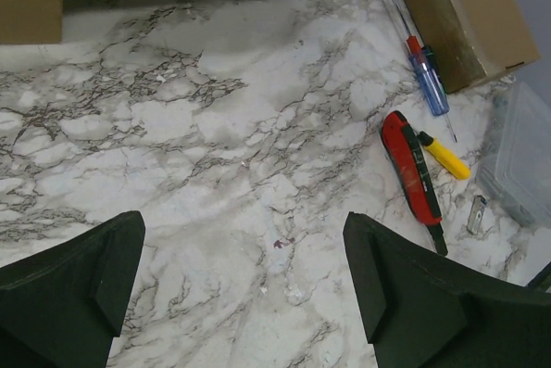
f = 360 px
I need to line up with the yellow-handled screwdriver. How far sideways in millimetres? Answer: right: 259
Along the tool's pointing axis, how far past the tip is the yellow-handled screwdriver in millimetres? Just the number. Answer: 253
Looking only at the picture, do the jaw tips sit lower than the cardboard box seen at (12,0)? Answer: yes
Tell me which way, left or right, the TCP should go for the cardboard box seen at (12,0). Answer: left
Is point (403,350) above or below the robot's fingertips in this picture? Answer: below
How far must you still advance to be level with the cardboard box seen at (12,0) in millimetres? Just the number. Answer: 176
